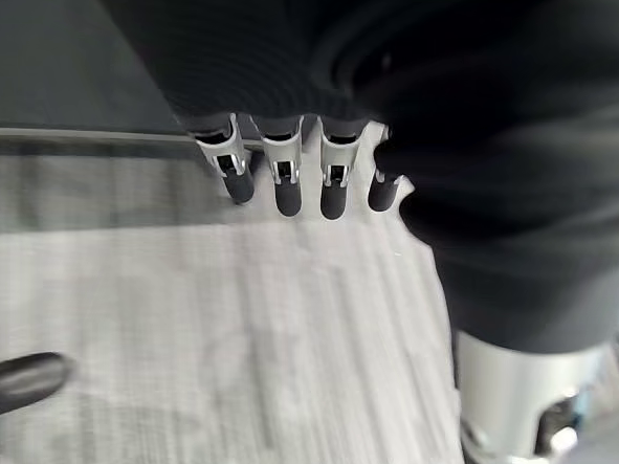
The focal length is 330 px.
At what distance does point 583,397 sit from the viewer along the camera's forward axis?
6.3cm

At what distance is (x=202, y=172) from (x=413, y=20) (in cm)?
66.3

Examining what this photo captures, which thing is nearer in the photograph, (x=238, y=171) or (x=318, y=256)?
(x=238, y=171)

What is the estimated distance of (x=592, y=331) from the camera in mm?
56

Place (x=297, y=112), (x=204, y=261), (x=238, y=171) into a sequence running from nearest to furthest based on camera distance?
(x=297, y=112), (x=238, y=171), (x=204, y=261)

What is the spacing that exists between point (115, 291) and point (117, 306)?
0.94 inches

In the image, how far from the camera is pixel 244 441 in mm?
522

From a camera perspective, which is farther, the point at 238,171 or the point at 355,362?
the point at 355,362

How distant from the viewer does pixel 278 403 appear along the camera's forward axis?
1.852ft

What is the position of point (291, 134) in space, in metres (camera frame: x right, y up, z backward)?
(-0.008, 0.041, -0.145)

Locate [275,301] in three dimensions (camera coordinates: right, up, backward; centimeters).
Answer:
(-6.6, -13.7, -63.3)

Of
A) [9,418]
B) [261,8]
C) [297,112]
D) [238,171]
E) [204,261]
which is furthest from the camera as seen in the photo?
[204,261]

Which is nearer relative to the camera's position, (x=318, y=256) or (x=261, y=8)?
(x=261, y=8)

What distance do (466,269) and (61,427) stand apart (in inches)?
23.22

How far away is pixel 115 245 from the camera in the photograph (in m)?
0.553

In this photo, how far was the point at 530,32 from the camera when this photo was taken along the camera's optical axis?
0.041m

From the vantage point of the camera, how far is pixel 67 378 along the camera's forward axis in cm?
46.2

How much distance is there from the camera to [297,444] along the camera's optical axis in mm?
552

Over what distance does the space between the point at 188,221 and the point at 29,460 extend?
15.89 inches

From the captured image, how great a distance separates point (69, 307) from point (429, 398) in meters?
0.706

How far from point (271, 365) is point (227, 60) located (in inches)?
23.15

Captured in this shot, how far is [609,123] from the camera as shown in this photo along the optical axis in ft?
0.144

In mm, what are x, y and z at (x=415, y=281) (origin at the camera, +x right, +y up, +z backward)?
(263, -124, -800)
